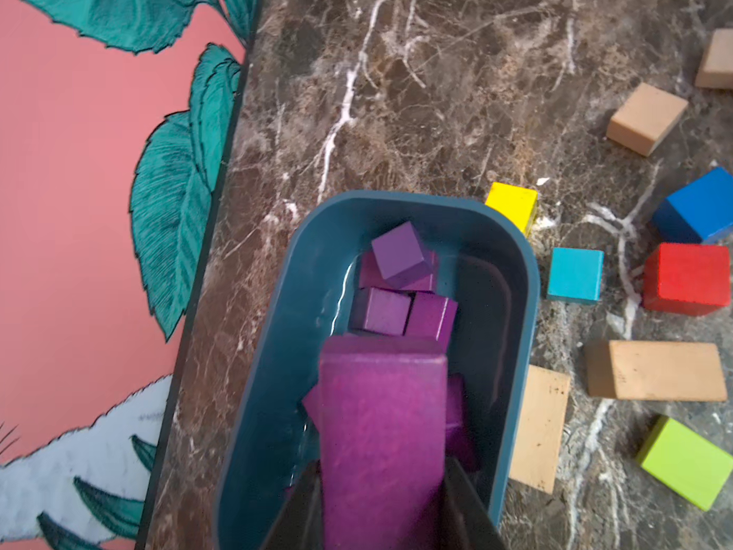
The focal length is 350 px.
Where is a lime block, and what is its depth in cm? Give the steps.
Position in the image: (685, 461)
Edges: (668, 487), (701, 436)
Size in pixels = √((701 - 668)² + (487 - 436)²) = 61 px
Physical size ≈ 2.9 cm
Depth = focal length · physical size / size in pixels = 350 · 2.9 / 61 = 16.6 cm
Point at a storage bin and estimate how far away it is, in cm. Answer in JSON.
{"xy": [523, 276], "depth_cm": 19.1}
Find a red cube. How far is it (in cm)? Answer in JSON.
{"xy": [685, 279], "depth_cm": 18.4}
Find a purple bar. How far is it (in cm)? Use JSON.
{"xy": [382, 402], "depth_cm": 8.3}
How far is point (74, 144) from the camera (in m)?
0.310
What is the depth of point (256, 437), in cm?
24.1
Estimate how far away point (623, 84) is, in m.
0.249
